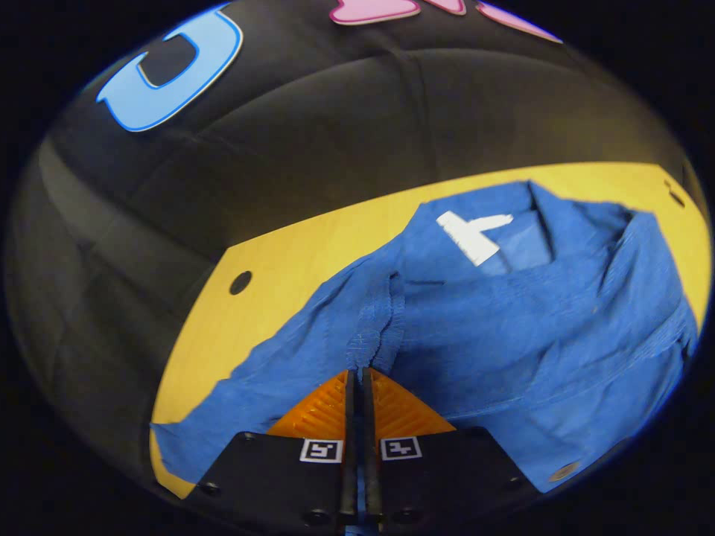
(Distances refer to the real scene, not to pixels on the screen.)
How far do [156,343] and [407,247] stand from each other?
737 mm

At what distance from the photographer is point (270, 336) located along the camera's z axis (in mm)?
260

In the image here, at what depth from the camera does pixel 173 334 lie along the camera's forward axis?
0.523m

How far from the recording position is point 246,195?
397mm

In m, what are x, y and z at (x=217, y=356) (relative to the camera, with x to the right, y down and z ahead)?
(-0.196, 0.140, 0.270)

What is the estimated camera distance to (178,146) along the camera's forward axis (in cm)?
27.6

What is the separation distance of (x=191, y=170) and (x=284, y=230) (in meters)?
0.241

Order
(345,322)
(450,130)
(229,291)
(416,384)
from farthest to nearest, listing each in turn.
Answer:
(229,291) > (450,130) > (345,322) > (416,384)

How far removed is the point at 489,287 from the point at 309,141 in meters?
0.324

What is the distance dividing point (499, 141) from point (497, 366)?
0.355 meters

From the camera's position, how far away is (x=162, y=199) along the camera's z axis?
0.375 metres

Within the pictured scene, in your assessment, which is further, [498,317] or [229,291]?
[229,291]

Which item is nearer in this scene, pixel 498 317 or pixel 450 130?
pixel 498 317

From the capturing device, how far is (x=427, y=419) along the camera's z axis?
7.8 centimetres

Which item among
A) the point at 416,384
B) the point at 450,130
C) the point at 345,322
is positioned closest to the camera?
the point at 416,384

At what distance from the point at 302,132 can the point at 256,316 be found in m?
0.308

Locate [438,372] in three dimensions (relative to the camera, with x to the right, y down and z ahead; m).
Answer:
(0.057, 0.083, 0.146)

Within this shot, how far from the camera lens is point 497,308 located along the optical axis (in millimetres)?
161

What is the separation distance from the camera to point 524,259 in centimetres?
18.9

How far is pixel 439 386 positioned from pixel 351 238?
25.4 centimetres

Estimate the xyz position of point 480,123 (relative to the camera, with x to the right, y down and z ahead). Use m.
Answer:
(0.182, -0.242, 0.254)

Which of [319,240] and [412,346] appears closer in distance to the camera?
[412,346]

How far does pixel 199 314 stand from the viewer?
37.2cm
